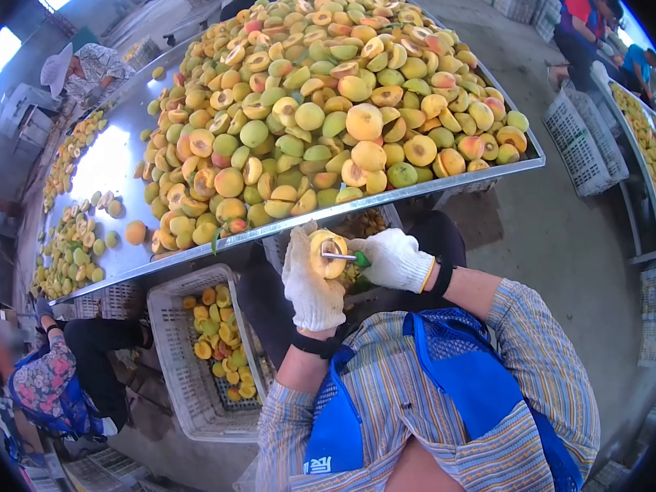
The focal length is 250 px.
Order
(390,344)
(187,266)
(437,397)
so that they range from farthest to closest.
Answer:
1. (187,266)
2. (390,344)
3. (437,397)

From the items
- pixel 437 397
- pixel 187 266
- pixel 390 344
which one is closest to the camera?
pixel 437 397

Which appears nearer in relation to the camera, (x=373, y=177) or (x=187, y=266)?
(x=373, y=177)

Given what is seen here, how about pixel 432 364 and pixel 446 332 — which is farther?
pixel 446 332

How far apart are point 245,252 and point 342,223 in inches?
14.38

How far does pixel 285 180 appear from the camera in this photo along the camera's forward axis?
1.721 feet

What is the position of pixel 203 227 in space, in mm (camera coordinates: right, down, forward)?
(-268, -39, 494)

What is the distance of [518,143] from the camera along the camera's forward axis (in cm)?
44.6

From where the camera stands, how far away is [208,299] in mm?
787

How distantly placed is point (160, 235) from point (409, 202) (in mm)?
805

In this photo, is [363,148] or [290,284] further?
[363,148]

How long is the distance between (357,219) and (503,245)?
2.005ft

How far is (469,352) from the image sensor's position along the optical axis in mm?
255

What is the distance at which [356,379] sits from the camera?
303mm

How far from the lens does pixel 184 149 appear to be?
1.692 ft

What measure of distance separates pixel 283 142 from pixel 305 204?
14.8cm

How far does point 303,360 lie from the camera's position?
1.024 ft

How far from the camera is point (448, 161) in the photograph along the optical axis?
0.452 m

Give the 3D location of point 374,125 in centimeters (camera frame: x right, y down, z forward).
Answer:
(8.8, -22.5, 42.6)

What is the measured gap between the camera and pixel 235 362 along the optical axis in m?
0.811

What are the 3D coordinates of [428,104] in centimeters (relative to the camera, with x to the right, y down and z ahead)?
(21.1, -29.4, 43.6)

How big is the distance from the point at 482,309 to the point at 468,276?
0.188 ft

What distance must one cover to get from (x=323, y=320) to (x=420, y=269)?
6.32 inches
